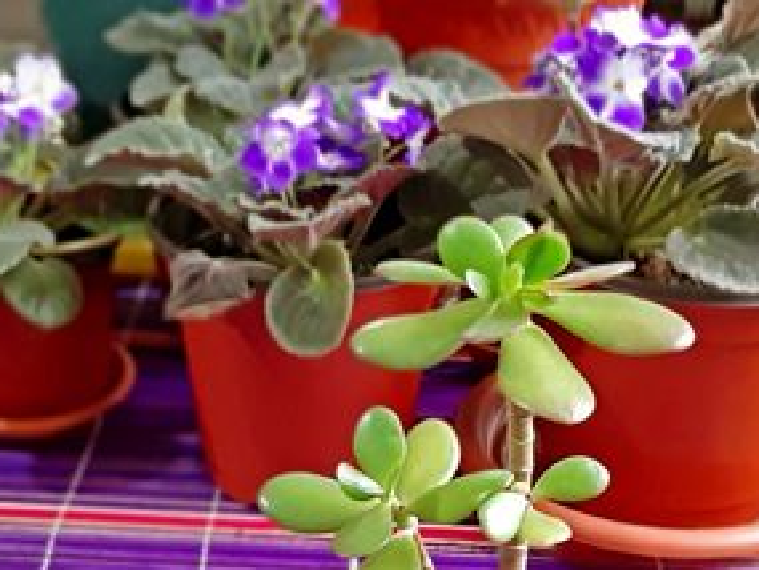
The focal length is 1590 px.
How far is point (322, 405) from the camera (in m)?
1.006
